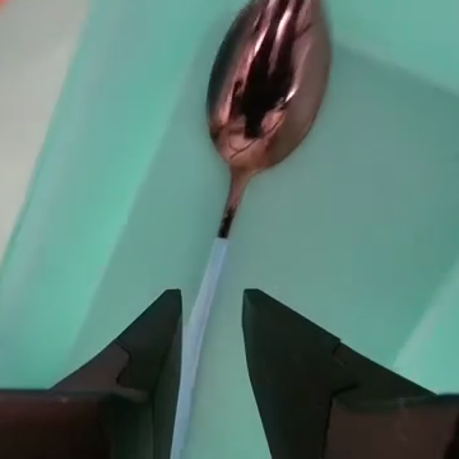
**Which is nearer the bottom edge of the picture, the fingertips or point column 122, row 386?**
Point column 122, row 386 is nearer the bottom of the picture than the fingertips.

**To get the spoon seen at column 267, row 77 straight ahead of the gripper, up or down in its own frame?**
Move up.

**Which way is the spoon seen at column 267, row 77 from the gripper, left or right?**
From what I can see, right.

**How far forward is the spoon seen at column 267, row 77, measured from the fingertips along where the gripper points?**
4.4 centimeters along the approach axis.

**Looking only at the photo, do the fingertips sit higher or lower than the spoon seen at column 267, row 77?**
The fingertips are lower in the photo.

